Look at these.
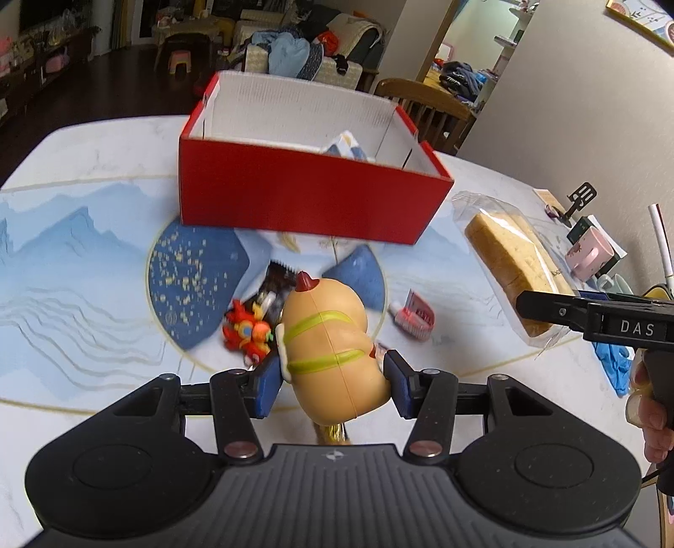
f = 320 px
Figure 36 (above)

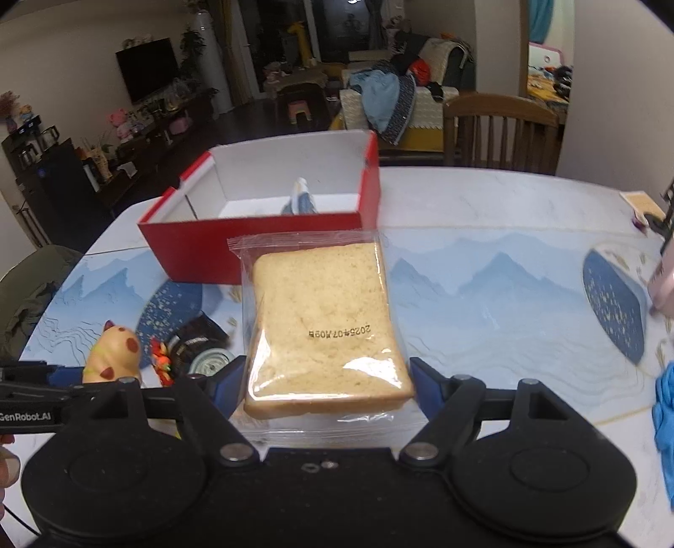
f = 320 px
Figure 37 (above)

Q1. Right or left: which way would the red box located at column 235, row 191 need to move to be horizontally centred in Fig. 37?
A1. Right.

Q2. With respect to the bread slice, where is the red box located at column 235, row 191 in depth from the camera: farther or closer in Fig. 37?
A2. Farther.

